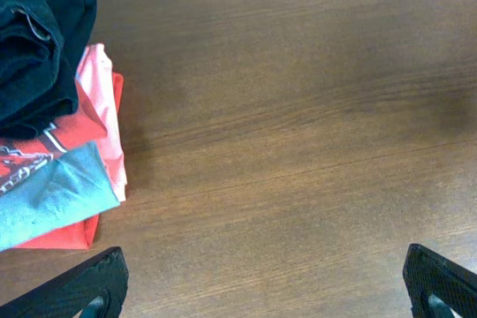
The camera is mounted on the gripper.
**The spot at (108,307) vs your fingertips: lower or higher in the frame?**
lower

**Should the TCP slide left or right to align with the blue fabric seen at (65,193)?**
left

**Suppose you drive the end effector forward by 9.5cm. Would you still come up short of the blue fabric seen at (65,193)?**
yes

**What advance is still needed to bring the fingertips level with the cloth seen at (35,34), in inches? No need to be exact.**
6in

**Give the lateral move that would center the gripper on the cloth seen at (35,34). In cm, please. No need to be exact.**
17cm to the left

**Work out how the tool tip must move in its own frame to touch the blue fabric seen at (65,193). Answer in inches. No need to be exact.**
8in to the left, 3in down and 6in forward

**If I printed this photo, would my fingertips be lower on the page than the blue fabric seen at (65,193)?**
yes

